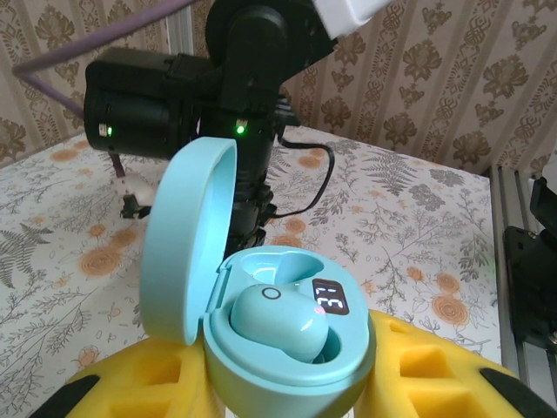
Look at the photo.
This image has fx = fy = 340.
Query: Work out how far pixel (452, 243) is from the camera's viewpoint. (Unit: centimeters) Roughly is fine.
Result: approximately 47 cm
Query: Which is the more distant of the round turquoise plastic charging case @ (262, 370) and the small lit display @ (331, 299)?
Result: the small lit display
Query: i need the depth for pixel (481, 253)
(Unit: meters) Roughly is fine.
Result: approximately 0.46 m
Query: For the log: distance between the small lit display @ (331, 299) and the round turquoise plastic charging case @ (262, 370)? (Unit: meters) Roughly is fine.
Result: approximately 0.03 m
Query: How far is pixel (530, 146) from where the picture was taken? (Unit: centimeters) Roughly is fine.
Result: approximately 62 cm
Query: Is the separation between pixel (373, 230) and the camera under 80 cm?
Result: yes
